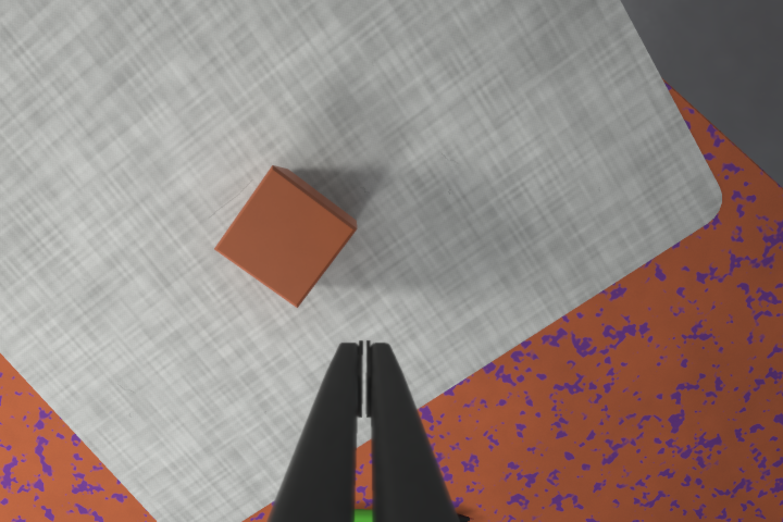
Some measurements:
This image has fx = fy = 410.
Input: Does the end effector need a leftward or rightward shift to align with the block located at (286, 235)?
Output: Pretty sure it's left.
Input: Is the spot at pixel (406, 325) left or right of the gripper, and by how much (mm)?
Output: Roughly 25 millimetres right for the spot at pixel (406, 325).
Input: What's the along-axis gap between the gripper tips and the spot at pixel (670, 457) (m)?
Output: About 0.117 metres.
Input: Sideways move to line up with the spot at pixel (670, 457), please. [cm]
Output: Roughly 20.1 centimetres right.
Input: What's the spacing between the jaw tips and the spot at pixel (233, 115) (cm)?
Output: roughly 16.4 centimetres
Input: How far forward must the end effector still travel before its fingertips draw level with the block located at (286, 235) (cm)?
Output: About 6.8 centimetres, forward only.
